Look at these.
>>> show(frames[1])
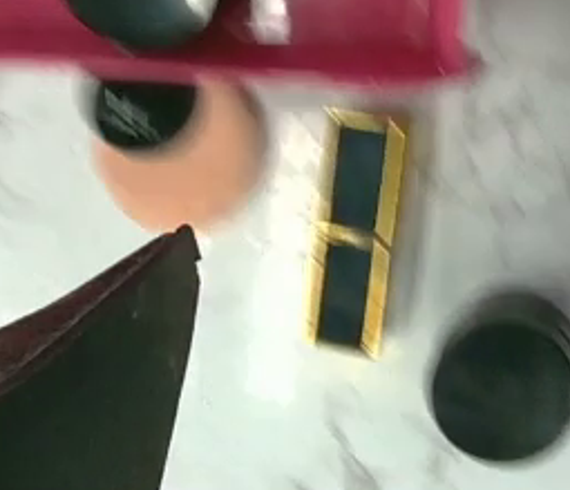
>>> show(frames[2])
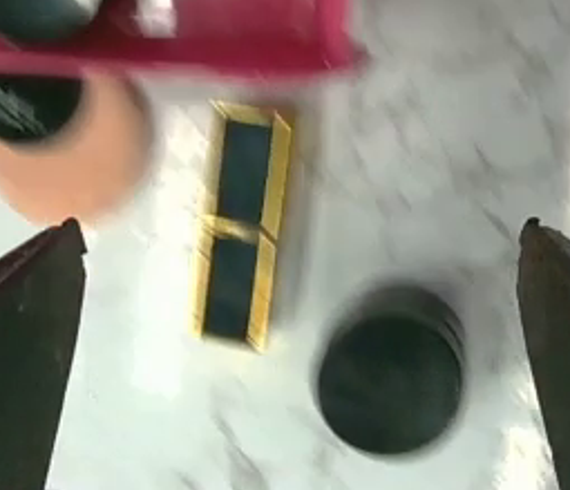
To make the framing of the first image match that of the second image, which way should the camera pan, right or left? right
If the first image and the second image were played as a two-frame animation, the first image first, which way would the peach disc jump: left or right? left
